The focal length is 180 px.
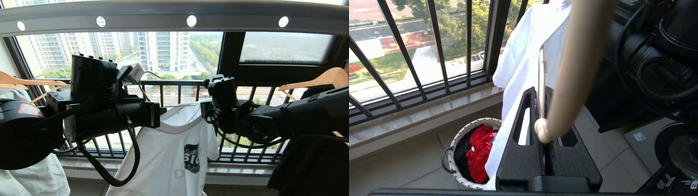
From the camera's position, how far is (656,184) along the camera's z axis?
423mm

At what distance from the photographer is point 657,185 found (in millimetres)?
423

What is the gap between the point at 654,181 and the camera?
16.78 inches

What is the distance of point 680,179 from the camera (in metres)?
0.424

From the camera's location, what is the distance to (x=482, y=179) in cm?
79.2

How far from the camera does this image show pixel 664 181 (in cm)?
42.8

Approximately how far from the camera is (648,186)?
1.383 ft
